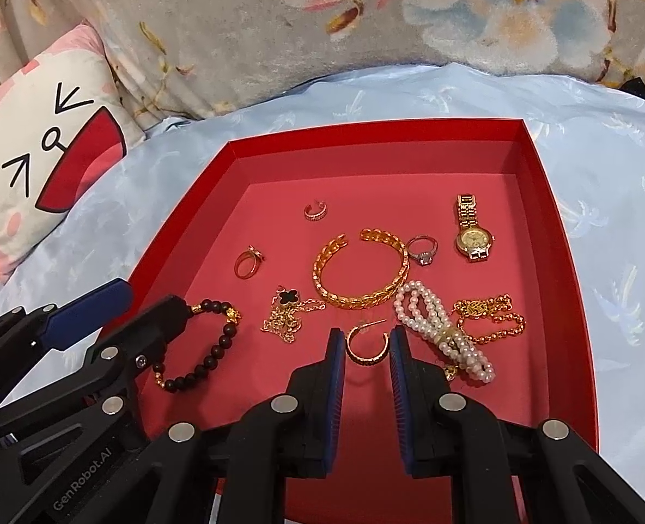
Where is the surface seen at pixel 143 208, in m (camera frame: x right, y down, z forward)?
(-0.208, -0.060, 0.347)

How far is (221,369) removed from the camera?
18.8 centimetres

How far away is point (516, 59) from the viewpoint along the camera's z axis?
0.905 feet

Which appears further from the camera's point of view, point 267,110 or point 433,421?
point 267,110

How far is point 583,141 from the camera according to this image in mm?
201

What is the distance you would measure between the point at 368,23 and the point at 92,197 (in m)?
0.45

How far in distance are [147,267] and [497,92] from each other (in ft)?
1.08

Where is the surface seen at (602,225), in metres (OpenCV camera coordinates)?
(0.189, -0.024, 0.170)

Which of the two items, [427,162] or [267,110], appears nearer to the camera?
[427,162]

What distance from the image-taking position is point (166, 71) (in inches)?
16.86

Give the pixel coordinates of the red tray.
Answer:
(557,228)

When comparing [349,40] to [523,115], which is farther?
[349,40]

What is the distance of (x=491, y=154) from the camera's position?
21.6 cm

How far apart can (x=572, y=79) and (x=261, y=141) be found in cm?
33.8

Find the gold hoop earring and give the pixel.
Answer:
(366, 345)

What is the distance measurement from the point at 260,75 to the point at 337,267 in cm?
33.9

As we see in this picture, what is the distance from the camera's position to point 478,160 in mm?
224

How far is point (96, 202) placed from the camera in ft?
1.36

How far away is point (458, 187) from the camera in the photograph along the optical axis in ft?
0.75
